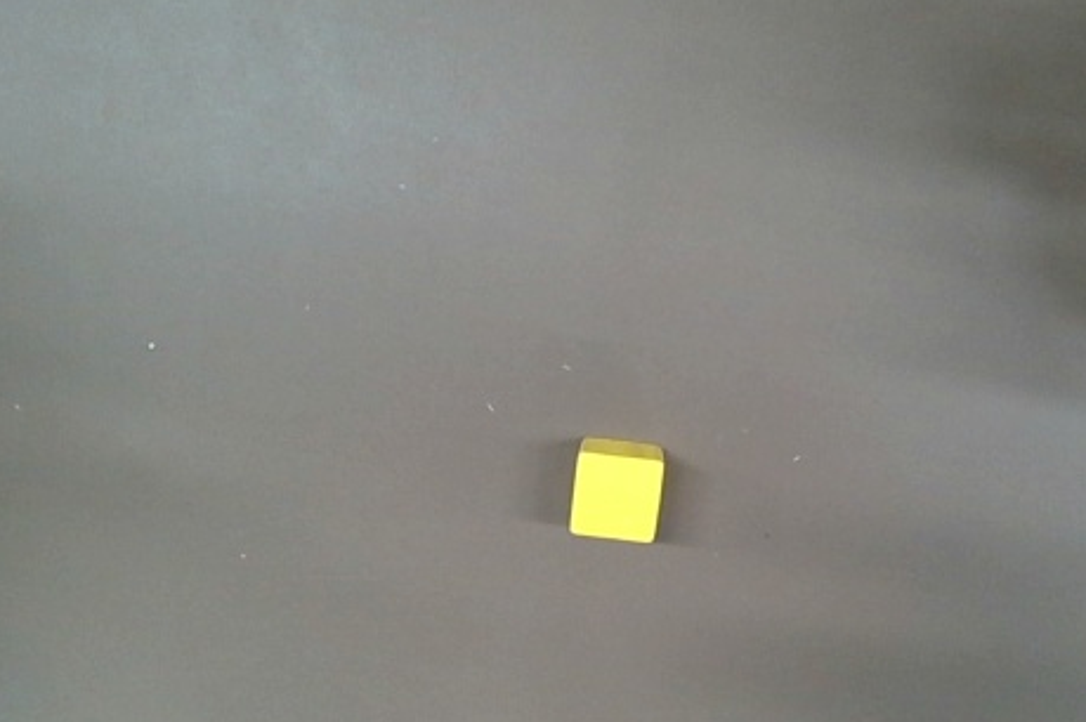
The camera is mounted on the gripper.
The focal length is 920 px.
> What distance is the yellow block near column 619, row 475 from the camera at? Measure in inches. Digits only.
20.7
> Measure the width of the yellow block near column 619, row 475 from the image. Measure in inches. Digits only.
2.0
